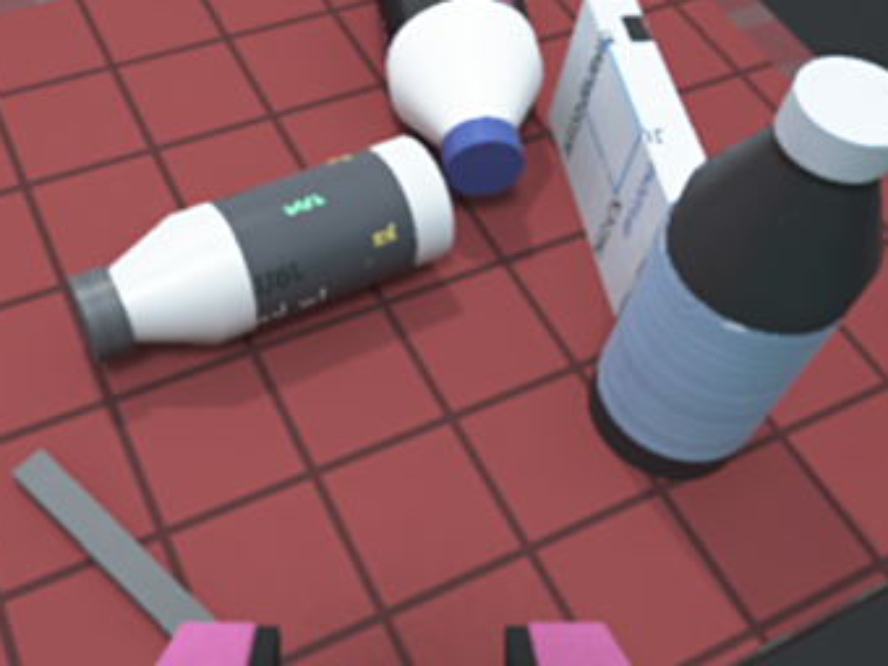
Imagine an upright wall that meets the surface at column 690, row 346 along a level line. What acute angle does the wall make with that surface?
0°
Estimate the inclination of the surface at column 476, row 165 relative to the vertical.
0°
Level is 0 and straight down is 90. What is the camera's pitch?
55°
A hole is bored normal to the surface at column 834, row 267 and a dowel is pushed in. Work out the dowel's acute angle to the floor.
27°
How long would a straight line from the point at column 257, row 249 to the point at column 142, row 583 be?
11 cm
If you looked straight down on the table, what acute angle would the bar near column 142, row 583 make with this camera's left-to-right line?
40°
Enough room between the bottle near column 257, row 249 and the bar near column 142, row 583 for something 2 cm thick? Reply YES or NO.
YES
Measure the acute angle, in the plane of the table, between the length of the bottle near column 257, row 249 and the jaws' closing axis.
29°
